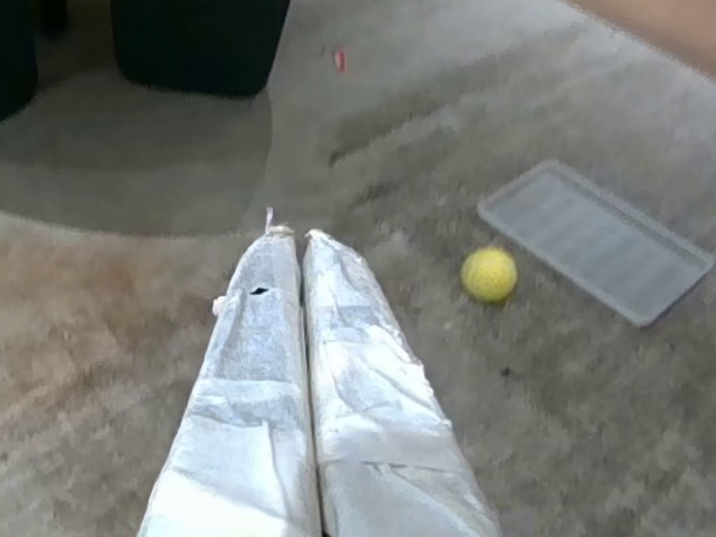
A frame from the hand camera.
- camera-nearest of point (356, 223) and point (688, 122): Point (356, 223).
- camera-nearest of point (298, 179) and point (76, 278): Point (76, 278).
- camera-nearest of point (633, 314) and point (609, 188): Point (633, 314).
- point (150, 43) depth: 116.6 cm.
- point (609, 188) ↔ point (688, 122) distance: 25.4 cm.
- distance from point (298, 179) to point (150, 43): 31.5 cm.
